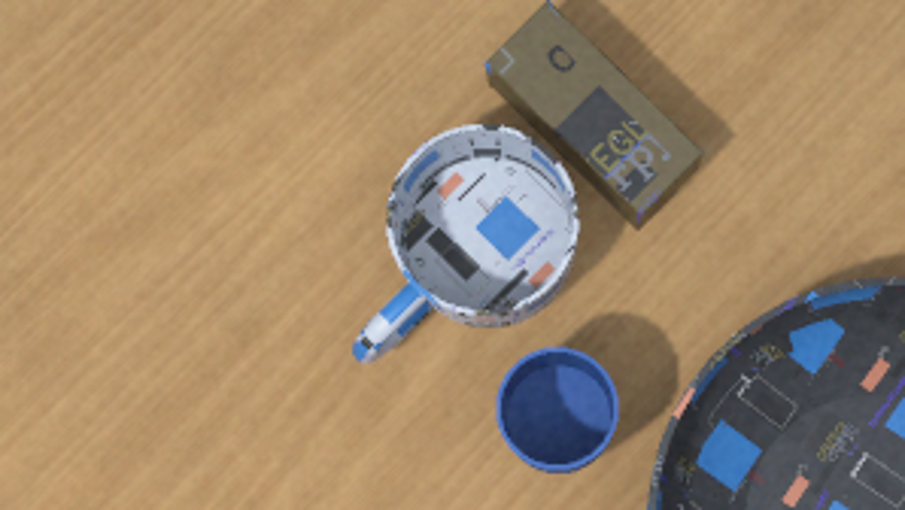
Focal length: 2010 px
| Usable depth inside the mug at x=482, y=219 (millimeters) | 56 |
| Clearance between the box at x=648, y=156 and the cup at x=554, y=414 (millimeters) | 62 |
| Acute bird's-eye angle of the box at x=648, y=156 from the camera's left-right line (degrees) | 45 |
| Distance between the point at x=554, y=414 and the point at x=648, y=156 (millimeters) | 113 |
